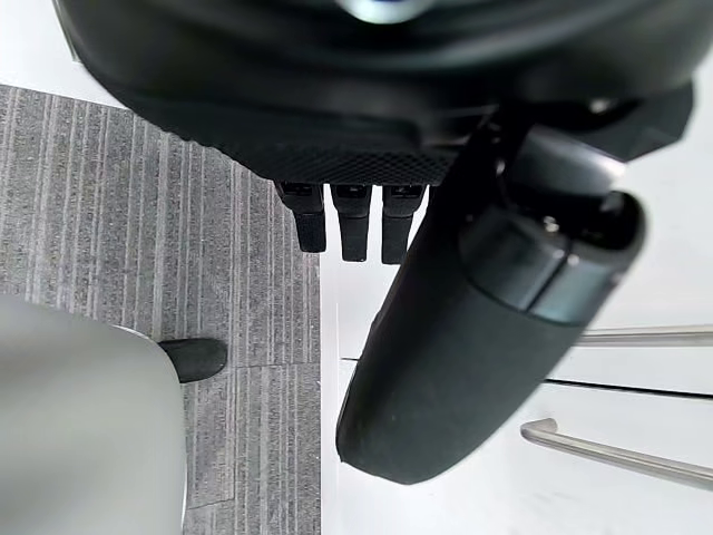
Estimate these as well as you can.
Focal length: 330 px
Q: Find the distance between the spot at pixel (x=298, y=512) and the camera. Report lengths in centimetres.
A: 62.0 cm
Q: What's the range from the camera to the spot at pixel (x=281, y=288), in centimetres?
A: 67.2 cm
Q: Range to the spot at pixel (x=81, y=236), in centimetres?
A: 53.8 cm
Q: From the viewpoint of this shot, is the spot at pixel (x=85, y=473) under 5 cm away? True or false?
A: False
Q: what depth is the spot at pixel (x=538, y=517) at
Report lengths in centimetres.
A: 24.9 cm
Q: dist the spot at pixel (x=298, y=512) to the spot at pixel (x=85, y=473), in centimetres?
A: 62.8 cm
